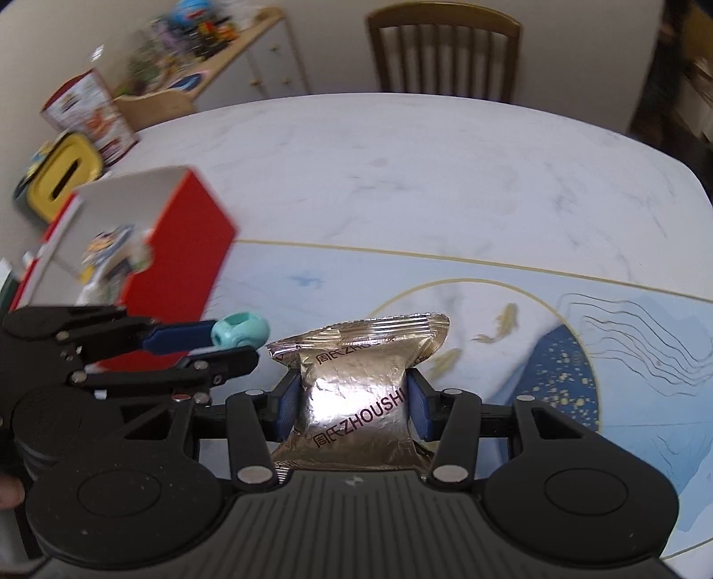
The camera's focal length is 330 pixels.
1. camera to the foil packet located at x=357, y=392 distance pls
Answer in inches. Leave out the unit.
4.9
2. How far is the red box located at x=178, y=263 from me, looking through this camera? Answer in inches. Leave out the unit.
11.4
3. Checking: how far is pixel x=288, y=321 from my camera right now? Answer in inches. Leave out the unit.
12.4
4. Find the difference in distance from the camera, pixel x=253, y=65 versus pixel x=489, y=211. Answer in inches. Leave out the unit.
18.1
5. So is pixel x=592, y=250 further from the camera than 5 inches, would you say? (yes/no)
Yes.
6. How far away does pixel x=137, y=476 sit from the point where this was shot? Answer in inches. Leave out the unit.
2.0
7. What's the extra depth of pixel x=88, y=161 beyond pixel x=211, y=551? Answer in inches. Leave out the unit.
18.4
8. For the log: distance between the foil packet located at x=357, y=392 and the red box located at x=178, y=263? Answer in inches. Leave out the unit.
9.6
